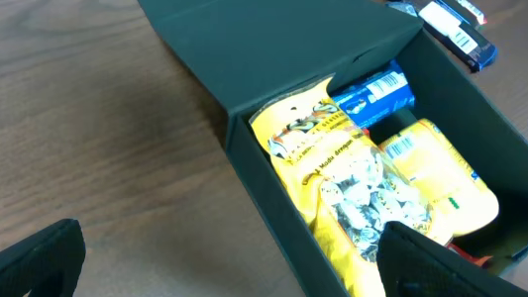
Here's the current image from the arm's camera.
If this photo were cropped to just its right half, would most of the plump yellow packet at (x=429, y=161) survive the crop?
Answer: yes
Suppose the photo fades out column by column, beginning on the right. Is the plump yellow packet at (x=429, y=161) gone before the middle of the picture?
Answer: yes
